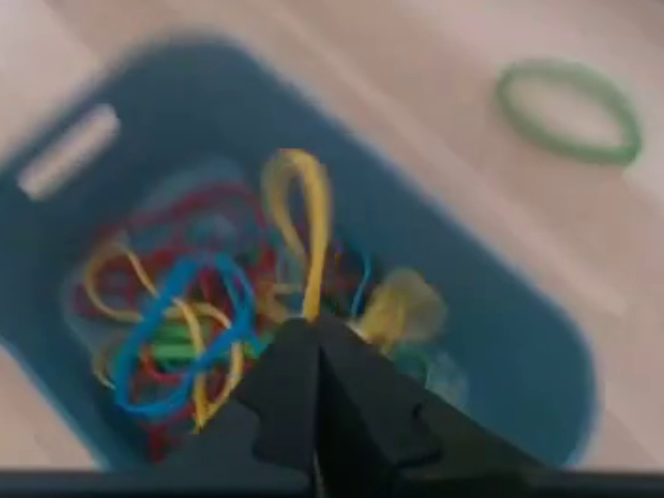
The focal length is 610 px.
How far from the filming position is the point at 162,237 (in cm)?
27.1

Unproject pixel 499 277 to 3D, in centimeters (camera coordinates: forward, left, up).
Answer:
(21.5, -5.5, -1.0)

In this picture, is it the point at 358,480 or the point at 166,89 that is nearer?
the point at 358,480

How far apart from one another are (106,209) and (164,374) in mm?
81

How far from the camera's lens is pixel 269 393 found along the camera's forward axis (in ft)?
0.25

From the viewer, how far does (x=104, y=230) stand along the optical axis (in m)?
0.27

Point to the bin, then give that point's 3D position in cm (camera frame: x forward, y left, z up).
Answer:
(205, 130), at (26.3, 5.5, 5.2)

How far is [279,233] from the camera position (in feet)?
0.91

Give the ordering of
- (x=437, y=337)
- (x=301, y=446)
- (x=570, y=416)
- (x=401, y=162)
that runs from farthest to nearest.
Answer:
1. (x=401, y=162)
2. (x=437, y=337)
3. (x=570, y=416)
4. (x=301, y=446)

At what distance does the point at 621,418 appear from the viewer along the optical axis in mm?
268

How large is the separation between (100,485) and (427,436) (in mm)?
43

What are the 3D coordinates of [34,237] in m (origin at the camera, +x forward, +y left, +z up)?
(0.233, 0.120, 0.005)

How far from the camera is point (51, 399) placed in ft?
0.69

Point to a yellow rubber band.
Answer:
(298, 222)

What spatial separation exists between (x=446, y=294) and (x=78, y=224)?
15.5 centimetres

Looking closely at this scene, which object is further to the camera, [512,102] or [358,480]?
[512,102]

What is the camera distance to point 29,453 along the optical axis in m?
0.24

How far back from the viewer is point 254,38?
325 mm

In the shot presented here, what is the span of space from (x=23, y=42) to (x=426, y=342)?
263mm
